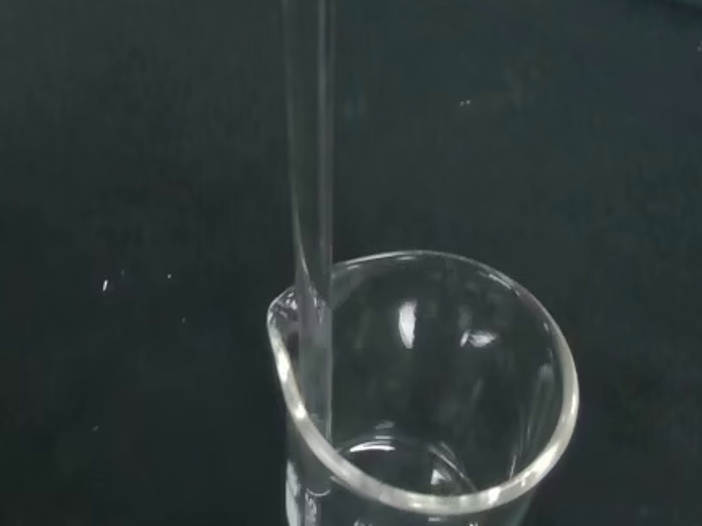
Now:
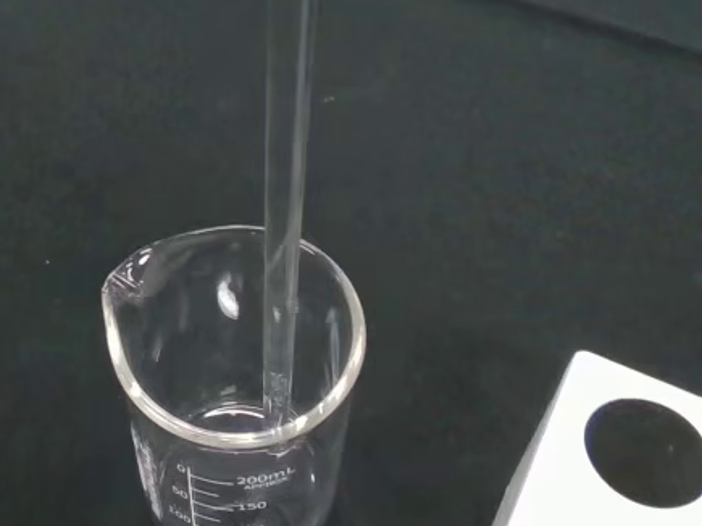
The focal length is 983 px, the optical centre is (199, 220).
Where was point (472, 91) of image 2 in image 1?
[622, 97]
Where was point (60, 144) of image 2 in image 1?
[175, 150]
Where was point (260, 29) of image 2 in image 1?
[384, 29]
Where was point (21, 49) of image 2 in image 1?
[130, 48]
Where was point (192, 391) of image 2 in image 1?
[343, 429]
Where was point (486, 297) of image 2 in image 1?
[655, 328]
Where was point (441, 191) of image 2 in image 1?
[596, 207]
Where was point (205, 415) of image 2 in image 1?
[356, 449]
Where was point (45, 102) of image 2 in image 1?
[158, 105]
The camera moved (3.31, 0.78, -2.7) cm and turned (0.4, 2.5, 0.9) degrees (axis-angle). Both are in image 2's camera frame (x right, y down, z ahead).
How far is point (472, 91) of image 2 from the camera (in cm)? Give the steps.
Same point in image 1: (622, 97)
Lens distortion: small
With the camera's turn undone = (622, 97) rotated by (-0.4, -2.5, -0.9) degrees = (570, 100)
Parallax in x = 570 - 472 = 98 px
Pixels from centre = 570 - 199 = 371 px
Depth = (focal length * move right - pixels from centre * move ahead) / parallax = (983 * 3.31 - 371 * (-2.7)) / 98 = (3253.73 - (-1001.7)) / 98 = 4255.43 / 98 = 43.4 cm
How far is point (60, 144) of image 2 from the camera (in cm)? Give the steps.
Same point in image 1: (175, 150)
Lens distortion: small
With the camera's turn undone = (175, 150) rotated by (-0.4, -2.5, -0.9) degrees = (131, 157)
Parallax in x = 131 - 60 = 71 px
Pixels from centre = 131 - 199 = -68 px
Depth = (focal length * move right - pixels from centre * move ahead) / parallax = (983 * 3.31 - (-68) * (-2.7)) / 71 = (3253.73 - 183.6) / 71 = 3070.13 / 71 = 43.2 cm
